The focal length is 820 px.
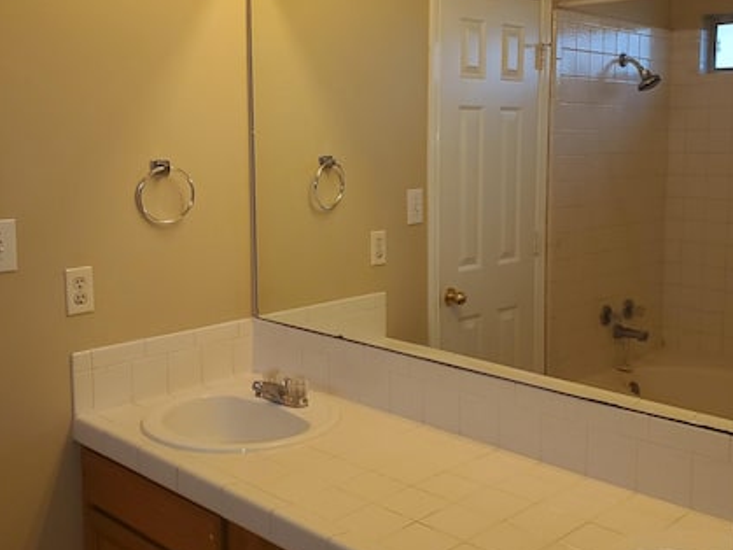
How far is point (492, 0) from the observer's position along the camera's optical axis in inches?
72.4

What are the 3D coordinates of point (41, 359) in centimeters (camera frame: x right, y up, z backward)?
(-75, -20, -190)

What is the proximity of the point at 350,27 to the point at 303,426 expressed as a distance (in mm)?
1028

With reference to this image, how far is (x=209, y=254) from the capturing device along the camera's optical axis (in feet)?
7.18

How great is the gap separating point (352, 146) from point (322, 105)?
144mm

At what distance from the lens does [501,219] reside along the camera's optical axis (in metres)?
1.88

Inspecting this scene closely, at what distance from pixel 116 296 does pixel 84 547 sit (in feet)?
2.03

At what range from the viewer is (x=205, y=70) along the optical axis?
2108 mm

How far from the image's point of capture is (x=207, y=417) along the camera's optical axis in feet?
6.91

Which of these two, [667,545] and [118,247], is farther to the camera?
[118,247]

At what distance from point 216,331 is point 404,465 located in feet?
2.48

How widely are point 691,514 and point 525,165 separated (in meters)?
0.77

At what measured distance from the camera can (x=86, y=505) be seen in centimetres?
202

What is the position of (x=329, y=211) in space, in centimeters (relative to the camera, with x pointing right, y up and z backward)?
(-10, 18, -224)

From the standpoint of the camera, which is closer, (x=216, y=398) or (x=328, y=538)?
(x=328, y=538)

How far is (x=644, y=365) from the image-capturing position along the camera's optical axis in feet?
5.35

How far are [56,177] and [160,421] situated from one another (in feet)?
2.00

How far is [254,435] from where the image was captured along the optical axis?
2075 millimetres

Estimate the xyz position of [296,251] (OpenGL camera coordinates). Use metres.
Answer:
(-0.19, 0.07, -2.27)

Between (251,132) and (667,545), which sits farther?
(251,132)

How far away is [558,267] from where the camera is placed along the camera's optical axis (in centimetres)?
180
